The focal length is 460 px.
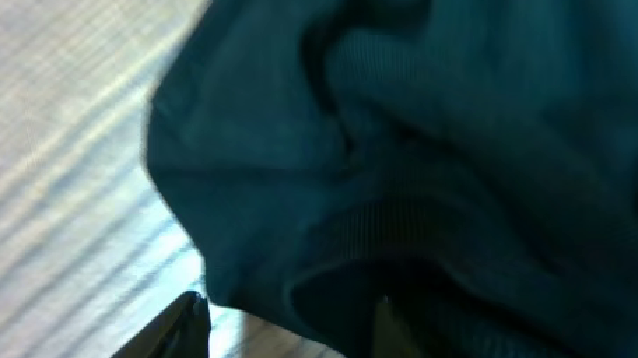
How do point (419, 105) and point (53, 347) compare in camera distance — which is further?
point (53, 347)

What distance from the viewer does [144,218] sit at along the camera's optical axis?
0.438ft

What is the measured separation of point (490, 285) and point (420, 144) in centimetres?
3.4

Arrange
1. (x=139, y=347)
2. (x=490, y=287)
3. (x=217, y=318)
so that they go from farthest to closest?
1. (x=217, y=318)
2. (x=490, y=287)
3. (x=139, y=347)

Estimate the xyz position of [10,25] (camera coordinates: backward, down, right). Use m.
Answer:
(-0.144, -0.052, -0.105)

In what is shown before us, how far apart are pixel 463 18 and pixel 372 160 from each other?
4.3 cm

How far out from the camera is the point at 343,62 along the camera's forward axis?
3.97 inches

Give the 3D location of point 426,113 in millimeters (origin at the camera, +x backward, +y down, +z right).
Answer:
(-101, -14, 23)

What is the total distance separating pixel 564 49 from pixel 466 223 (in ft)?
0.169

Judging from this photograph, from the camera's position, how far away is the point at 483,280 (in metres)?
0.100

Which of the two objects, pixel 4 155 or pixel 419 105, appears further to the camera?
pixel 4 155

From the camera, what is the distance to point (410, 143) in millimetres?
106

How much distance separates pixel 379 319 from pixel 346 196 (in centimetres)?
2.7

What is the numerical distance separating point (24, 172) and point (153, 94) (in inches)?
2.04

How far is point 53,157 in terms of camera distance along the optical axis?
13.8 centimetres

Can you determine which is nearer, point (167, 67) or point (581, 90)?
point (581, 90)

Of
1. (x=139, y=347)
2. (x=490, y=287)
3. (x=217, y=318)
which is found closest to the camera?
(x=139, y=347)

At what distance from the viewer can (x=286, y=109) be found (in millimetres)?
97

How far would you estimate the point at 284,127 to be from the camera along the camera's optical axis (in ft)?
0.320

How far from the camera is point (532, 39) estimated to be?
113 mm

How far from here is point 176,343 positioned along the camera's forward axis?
7.5cm

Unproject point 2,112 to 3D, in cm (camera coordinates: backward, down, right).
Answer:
(-14.1, -2.2, -10.4)

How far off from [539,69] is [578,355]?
0.065 metres
